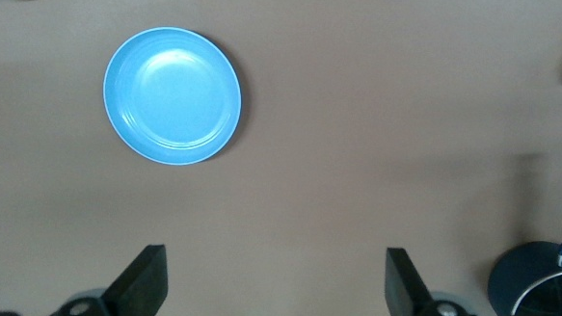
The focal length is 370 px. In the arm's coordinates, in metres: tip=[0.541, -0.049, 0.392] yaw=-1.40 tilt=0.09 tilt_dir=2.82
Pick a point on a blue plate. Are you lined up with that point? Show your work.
Blue plate: pixel (172, 86)
Going straight down, the gripper lands at: (305, 109)
Error right in the picture: about -0.194 m
Error up in the picture: about 0.038 m
Picture right, in the arm's axes = (cos(yaw), sin(yaw)) = (cos(-1.40), sin(-1.40)) = (0.170, -0.985)
Picture up, in the arm's axes = (-sin(yaw), cos(yaw)) = (0.985, 0.170)
Move = error right * picture right + error up * picture up = -0.194 * (0.170, -0.985) + 0.038 * (0.985, 0.170) = (0.004, 0.198) m
New position = tip + move = (0.541, -0.049) + (0.004, 0.198) = (0.545, 0.149) m
Length of the move = sqrt(0.004^2 + 0.198^2) = 0.198 m
Lined up (within 0.02 m)? 0.198 >= 0.02, so no
